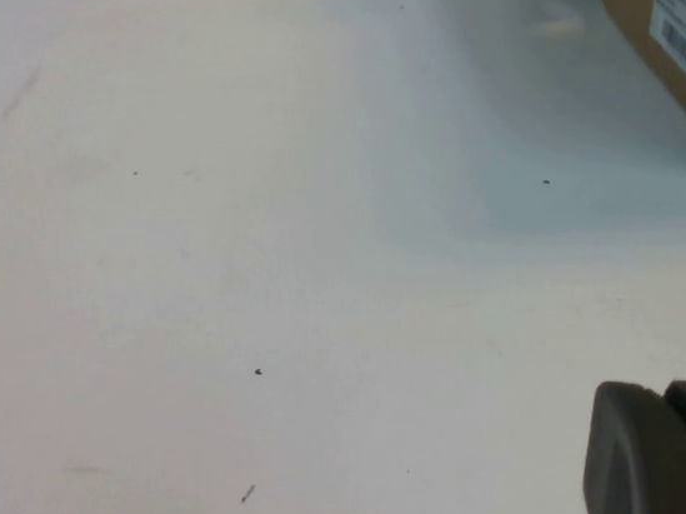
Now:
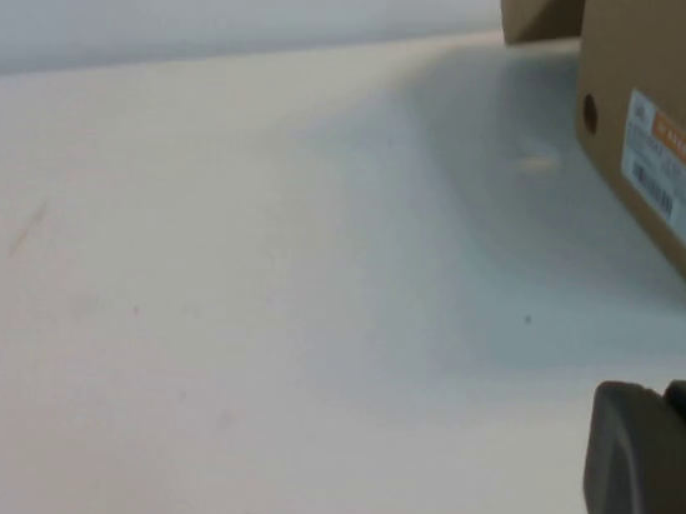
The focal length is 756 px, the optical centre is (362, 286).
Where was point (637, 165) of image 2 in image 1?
[667, 24]
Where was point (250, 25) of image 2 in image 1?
out of view
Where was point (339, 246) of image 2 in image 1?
[351, 113]
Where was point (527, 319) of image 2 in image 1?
[548, 185]
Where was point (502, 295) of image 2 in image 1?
[522, 161]
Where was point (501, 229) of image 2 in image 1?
[521, 94]
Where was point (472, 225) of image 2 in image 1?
[491, 91]
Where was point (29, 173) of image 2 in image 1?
[22, 38]
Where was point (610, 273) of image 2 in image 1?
[635, 138]
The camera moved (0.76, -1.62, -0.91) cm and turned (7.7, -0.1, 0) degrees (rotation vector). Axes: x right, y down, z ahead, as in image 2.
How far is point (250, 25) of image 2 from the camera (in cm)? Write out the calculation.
Match in image 1: out of view, so can't triangulate
Depth ~ 72.6 cm
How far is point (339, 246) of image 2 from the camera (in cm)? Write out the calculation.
Match in image 1: (351, 113)
Lens distortion: small
Corrected for the turn = (351, 113) rotated by (-7.7, 0.1, 0) degrees = (353, 217)
Disparity in y = 217 - 246 = -29 px
Pixels from centre = 217 - 286 = -69 px
Depth = (focal length * move down - pixels from centre * move ahead) / disparity = (756 * (-1.62) - (-69) * (-0.91)) / (-29) = (-1224.72 - 62.79) / (-29) = -1287.51 / (-29) = 44.4 cm
